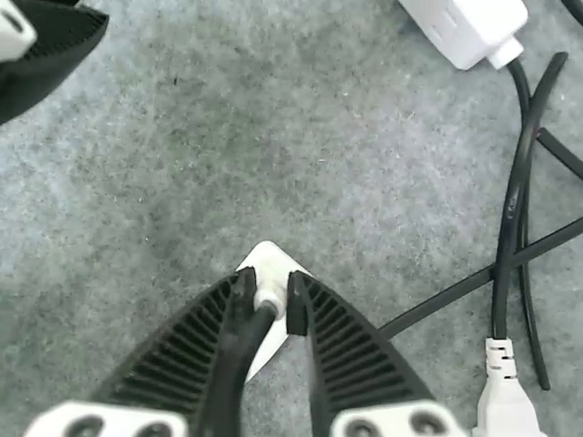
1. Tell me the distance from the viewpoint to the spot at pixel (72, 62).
0.104 m
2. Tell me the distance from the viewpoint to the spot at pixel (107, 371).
0.166 m
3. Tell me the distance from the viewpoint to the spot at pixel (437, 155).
0.167 m
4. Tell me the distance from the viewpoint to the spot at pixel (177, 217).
0.167 m
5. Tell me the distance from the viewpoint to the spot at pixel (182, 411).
0.078 m
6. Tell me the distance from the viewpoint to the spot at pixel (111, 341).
0.165 m
